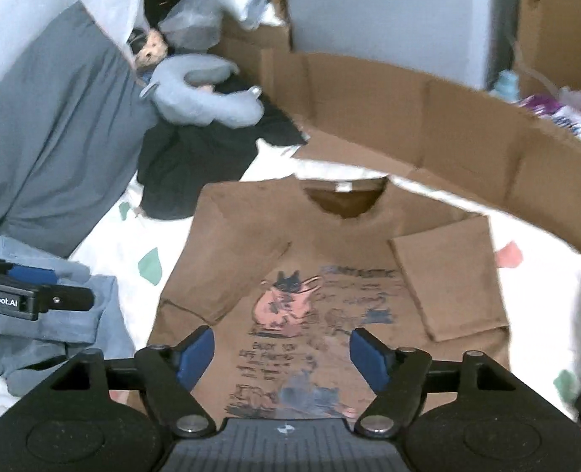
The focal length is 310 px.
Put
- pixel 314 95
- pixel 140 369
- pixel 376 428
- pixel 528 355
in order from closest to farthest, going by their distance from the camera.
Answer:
pixel 376 428
pixel 140 369
pixel 528 355
pixel 314 95

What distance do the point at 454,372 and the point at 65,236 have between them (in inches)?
29.92

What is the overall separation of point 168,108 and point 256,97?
224 mm

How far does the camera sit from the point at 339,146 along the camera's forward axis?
2.469ft

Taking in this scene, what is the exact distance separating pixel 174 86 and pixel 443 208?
2.005 feet

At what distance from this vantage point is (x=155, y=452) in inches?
1.70

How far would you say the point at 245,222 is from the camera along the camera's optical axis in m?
0.566

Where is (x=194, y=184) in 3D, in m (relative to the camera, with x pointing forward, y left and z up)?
(0.635, 0.201, 0.112)

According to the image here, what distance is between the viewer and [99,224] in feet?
2.167

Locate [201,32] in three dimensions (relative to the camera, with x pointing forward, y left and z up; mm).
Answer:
(665, 227, 534)

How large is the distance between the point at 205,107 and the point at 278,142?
192mm

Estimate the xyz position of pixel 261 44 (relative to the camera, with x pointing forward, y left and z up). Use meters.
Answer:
(0.697, 0.073, 0.497)

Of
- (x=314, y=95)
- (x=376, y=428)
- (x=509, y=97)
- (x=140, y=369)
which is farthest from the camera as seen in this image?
(x=314, y=95)

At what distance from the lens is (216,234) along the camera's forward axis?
55.6 cm

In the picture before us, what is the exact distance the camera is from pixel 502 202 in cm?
56.3

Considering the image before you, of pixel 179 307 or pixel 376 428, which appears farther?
pixel 179 307

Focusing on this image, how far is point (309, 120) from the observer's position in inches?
32.44

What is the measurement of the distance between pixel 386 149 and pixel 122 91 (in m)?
0.640

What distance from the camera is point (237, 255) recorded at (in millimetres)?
533

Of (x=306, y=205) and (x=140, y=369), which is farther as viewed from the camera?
(x=306, y=205)

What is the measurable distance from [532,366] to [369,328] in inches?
11.48

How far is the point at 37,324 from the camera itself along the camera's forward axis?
1.261 feet

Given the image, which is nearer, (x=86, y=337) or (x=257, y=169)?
(x=86, y=337)
